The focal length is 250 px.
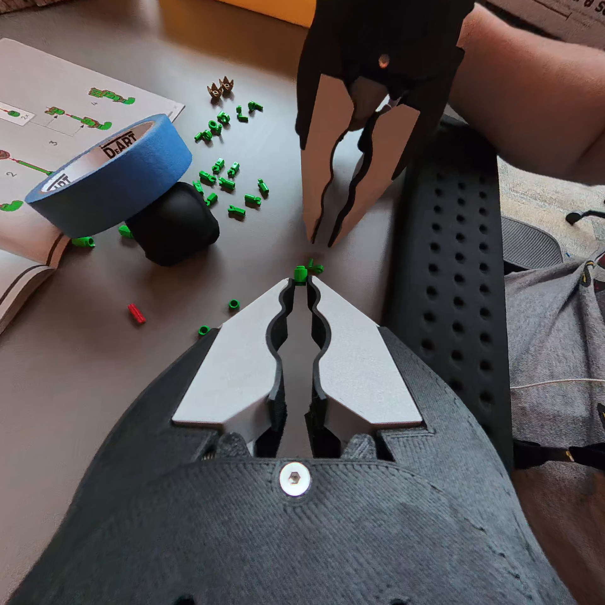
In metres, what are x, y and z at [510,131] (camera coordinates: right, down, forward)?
(0.211, -0.174, 0.258)

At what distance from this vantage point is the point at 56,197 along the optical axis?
130 mm

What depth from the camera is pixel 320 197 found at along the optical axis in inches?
7.21

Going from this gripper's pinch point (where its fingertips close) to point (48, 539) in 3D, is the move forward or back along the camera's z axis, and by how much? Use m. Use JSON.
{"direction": "back", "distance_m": 0.025}

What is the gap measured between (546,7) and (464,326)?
1.638ft

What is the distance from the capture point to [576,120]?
0.23 meters

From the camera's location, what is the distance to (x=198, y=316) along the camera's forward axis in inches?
7.09

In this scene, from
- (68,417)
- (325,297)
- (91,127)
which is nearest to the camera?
(325,297)

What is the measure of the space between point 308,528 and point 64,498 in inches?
6.63

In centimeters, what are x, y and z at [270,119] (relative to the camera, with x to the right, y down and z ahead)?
(-3.3, -19.0, 26.4)

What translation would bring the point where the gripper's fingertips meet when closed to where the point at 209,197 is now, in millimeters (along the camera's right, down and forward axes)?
(-77, -73, 58)

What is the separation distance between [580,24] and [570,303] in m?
0.41

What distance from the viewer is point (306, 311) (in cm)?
19.5

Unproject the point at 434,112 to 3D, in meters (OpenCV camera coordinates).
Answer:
(0.083, -0.119, 0.159)

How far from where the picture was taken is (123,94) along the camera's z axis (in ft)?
0.79

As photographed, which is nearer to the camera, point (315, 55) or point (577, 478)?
point (315, 55)

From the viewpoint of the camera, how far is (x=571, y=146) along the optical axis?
0.25m

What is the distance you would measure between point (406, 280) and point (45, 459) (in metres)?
0.25

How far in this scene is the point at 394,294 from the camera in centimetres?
19.7

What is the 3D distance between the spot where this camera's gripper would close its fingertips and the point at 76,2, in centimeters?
41.5

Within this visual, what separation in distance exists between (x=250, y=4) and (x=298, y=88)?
30.1cm

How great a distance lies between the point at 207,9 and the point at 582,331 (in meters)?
0.53

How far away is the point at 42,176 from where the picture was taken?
7.69 inches

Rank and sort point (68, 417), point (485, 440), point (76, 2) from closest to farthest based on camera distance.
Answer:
1. point (485, 440)
2. point (68, 417)
3. point (76, 2)

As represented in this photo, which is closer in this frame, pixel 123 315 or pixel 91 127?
pixel 123 315

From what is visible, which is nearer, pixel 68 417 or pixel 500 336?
pixel 68 417

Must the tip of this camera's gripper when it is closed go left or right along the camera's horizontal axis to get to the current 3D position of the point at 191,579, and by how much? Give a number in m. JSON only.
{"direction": "left", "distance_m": 0.016}
